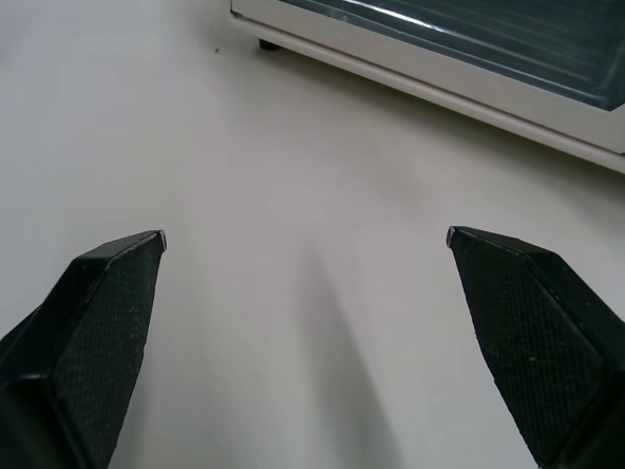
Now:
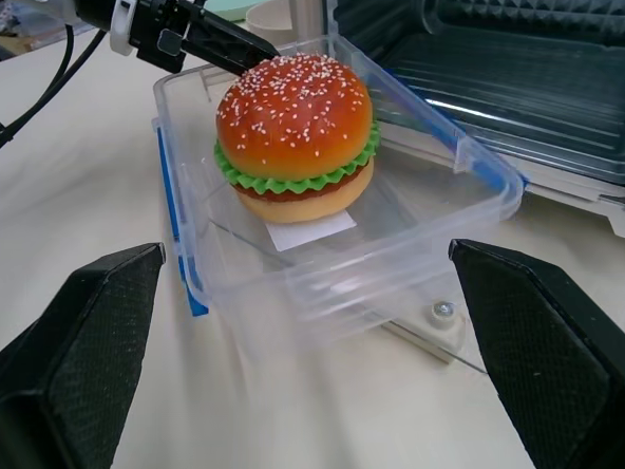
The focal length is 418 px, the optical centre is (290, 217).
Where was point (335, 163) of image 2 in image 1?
moved
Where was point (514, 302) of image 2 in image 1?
on the gripper
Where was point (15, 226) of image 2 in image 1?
out of view
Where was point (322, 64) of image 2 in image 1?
out of view
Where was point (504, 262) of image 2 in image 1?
on the gripper
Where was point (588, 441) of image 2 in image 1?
on the gripper
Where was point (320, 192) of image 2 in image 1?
moved
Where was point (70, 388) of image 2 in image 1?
on the gripper
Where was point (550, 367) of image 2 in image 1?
on the gripper
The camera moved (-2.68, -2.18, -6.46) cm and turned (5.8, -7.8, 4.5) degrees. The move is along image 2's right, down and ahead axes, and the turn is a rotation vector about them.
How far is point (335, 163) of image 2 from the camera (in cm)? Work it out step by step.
Same point in image 1: it moved, so can't triangulate
Depth ≈ 22.0 cm
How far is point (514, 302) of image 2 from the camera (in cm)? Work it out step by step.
Same point in image 1: it moves with the camera, so can't triangulate
Depth ≈ 7.6 cm
